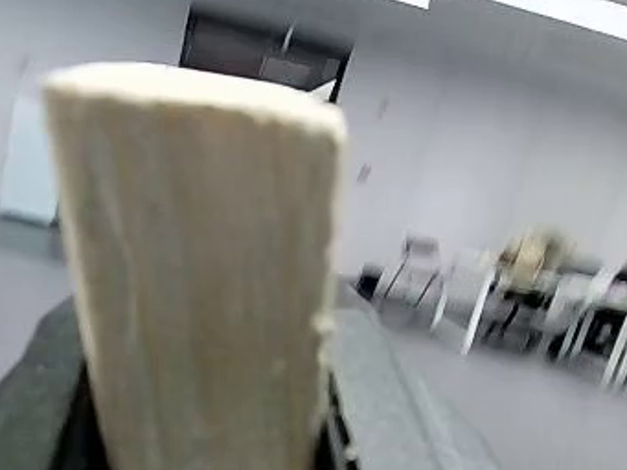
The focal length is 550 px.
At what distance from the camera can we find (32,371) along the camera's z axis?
6.0 cm

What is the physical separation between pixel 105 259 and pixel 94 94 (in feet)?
0.05

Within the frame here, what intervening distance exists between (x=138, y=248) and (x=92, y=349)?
0.01 m

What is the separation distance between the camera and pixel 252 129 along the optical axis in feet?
0.18

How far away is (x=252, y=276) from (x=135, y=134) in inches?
0.71

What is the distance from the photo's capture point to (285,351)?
5.8cm

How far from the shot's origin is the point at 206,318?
0.186ft

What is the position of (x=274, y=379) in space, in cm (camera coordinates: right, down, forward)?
(-0.4, 1.6, 5.9)

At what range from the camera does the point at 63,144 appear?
5.2cm

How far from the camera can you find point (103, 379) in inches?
2.24

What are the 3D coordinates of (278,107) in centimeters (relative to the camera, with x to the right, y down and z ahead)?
(-0.4, -1.2, 5.4)

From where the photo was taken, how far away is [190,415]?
59mm

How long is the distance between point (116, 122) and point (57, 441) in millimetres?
33

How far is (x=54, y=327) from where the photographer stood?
6.7 cm

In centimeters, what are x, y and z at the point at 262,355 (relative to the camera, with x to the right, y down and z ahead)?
(-0.6, 1.3, 5.8)

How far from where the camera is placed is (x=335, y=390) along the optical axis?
6.2 cm
